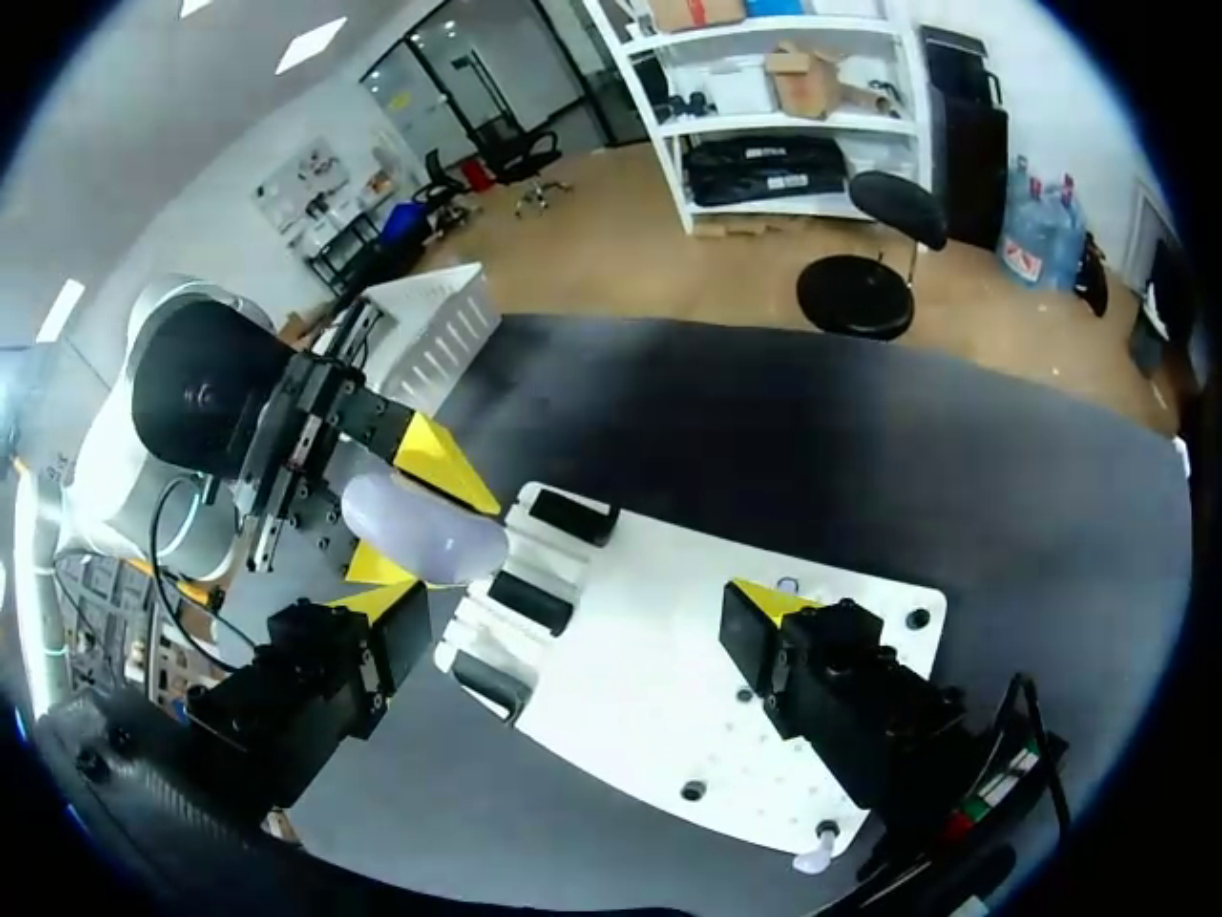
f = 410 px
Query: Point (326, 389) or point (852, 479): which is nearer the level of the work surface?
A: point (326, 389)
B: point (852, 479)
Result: B
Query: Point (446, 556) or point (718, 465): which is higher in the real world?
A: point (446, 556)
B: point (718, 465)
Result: A
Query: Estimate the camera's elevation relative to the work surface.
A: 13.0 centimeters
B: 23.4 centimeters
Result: B
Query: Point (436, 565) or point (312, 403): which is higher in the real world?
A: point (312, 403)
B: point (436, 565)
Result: A
